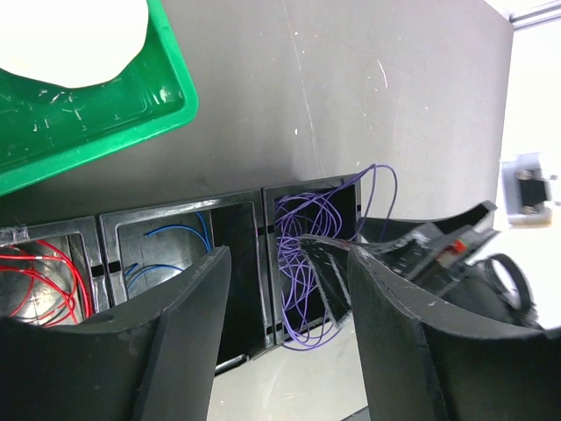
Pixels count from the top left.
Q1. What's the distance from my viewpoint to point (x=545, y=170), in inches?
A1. About 7.1 in.

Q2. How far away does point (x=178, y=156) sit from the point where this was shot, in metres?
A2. About 0.313 m.

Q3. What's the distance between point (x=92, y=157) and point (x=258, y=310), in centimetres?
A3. About 17.5 cm.

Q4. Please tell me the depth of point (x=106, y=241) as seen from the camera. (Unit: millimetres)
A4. About 210 mm.

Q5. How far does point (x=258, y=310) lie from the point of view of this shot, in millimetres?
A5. About 297 mm.

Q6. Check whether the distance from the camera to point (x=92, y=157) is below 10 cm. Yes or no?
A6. No.

